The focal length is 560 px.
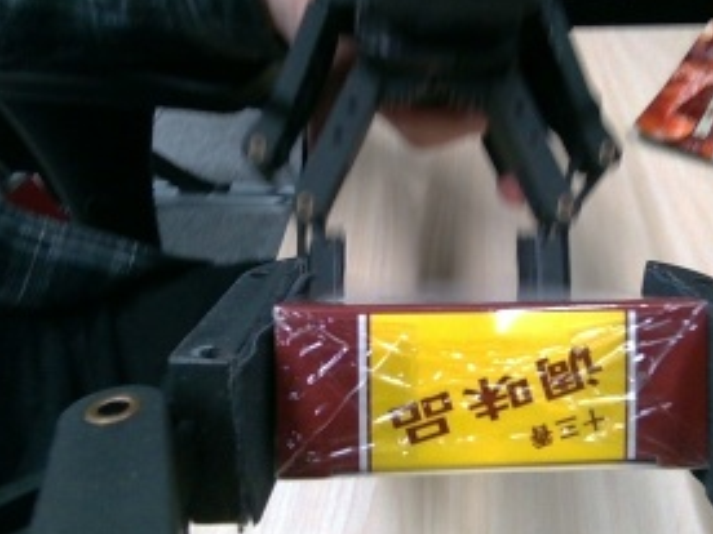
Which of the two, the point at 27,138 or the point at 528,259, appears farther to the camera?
the point at 27,138

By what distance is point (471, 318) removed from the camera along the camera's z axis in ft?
0.251

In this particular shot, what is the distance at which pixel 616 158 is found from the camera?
172mm

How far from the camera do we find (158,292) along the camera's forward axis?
394 millimetres

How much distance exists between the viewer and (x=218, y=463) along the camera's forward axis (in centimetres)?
7.1

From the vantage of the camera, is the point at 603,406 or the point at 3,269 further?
the point at 3,269

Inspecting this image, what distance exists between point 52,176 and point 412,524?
1.258ft

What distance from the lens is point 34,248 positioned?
1.201ft

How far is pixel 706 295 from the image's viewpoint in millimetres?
79

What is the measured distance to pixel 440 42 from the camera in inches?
6.67

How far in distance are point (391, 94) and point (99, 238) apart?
0.914ft

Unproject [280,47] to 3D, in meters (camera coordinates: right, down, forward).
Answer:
(-0.038, -0.113, 0.291)

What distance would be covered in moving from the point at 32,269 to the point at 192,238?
938 millimetres

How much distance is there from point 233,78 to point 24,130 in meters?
0.180

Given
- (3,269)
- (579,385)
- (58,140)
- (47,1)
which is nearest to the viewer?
(579,385)

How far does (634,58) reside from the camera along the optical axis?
38.4 centimetres

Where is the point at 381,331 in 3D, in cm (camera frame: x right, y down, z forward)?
(0.4, 0.9, 7.7)

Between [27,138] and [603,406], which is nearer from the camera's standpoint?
[603,406]

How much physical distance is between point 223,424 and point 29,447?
297mm

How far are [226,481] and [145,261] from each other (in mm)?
352

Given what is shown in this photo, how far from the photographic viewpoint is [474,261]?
0.898 feet

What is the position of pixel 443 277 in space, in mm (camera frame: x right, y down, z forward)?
(42, 5, 270)

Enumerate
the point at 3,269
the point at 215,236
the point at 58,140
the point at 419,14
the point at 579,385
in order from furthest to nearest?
the point at 215,236 → the point at 58,140 → the point at 3,269 → the point at 419,14 → the point at 579,385
